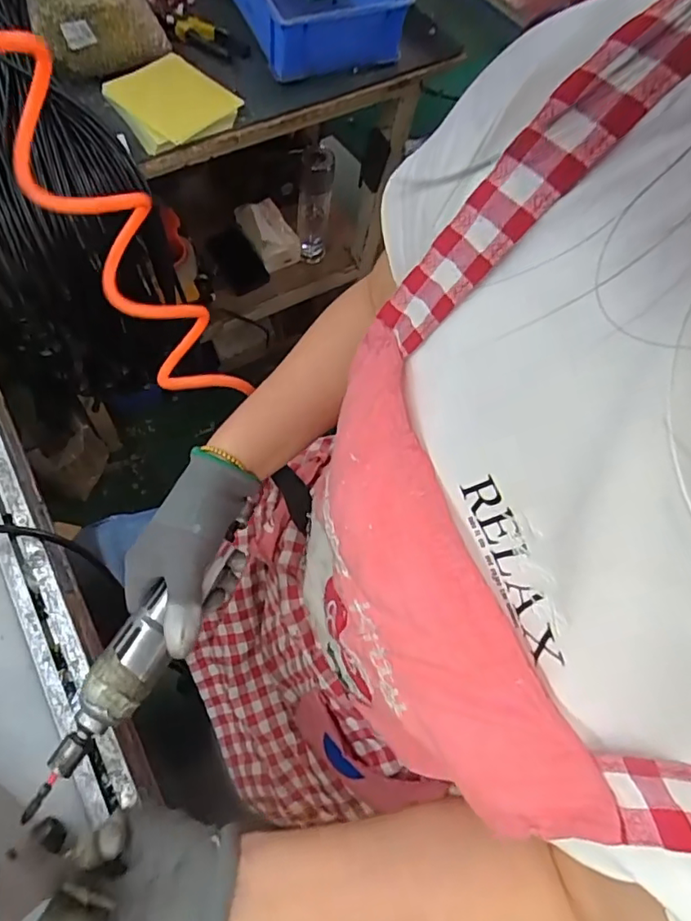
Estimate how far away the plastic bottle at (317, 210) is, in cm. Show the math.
Opposite edges: (320, 143), (309, 263)
Real span ~ 24.9 cm
Span in pixels = sqrt((320 - 309)**2 + (263 - 143)**2) = 121 px
Focal length ~ 550 px
Distance = focal length * real span / span in pixels = 550 * 24.9 / 121 = 113.2 cm
